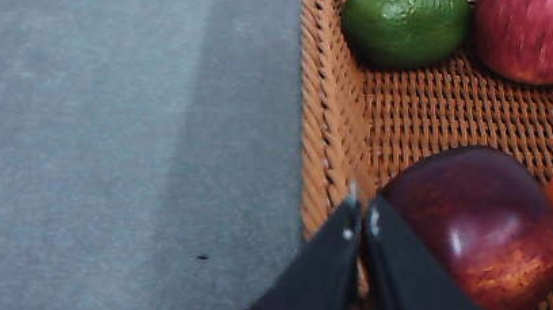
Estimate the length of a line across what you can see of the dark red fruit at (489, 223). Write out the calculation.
Actual span ≈ 5.7 cm
Edge pixels: (433, 156), (546, 290)
Span in pixels = √((546 − 433)² + (290 − 156)²) = 175 px
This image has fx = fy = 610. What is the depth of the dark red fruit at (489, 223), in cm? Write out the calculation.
Distance = focal length × actual span / span in pixels = 610 × 5.7 / 175 = 19.9 cm
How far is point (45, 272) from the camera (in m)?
0.240
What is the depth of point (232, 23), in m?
0.418
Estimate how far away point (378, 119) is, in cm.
32.8
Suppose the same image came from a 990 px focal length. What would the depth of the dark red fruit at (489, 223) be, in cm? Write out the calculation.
Distance = focal length × actual span / span in pixels = 990 × 5.7 / 175 = 32.2 cm
